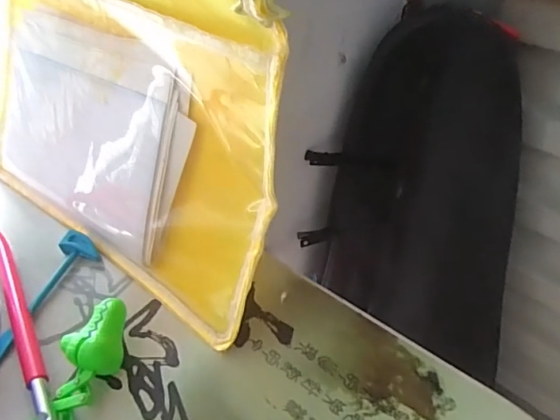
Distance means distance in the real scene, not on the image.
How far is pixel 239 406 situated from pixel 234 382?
1.5 cm

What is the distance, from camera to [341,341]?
33.4 cm

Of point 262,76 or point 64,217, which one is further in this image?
point 64,217

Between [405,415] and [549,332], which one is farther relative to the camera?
[549,332]

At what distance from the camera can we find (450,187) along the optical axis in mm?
394

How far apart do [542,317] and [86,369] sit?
17.79 inches

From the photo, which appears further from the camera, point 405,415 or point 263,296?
point 263,296

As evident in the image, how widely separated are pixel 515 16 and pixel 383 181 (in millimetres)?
153

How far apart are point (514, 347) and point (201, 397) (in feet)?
1.327

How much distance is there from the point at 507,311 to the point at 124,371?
40.9 cm

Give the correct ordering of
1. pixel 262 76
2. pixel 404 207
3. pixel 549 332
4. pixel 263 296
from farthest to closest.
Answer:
1. pixel 549 332
2. pixel 404 207
3. pixel 263 296
4. pixel 262 76

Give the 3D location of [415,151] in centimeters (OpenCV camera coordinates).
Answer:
(10.8, -4.8, 37.4)

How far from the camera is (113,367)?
1.027 feet

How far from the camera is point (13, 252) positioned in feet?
1.271

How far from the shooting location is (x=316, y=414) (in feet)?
0.998

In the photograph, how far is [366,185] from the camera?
38.6cm

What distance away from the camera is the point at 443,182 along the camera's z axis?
0.392 meters

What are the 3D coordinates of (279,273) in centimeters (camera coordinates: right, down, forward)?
(-0.1, 4.8, 36.7)

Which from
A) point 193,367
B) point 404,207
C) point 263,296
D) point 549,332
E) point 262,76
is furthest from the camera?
point 549,332

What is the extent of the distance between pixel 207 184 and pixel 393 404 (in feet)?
0.608

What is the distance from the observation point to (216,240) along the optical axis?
1.097ft

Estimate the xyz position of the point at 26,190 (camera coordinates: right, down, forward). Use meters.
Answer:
(-0.251, -0.020, 0.438)

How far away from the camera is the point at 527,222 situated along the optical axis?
457mm
